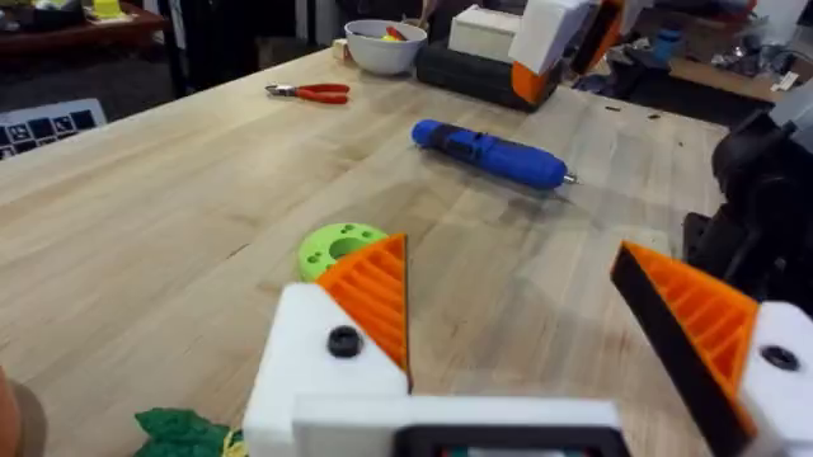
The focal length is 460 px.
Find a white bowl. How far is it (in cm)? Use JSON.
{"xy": [385, 57], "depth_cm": 81.9}
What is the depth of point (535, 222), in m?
0.516
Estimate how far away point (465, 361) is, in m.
0.352
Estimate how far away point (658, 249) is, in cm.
49.6
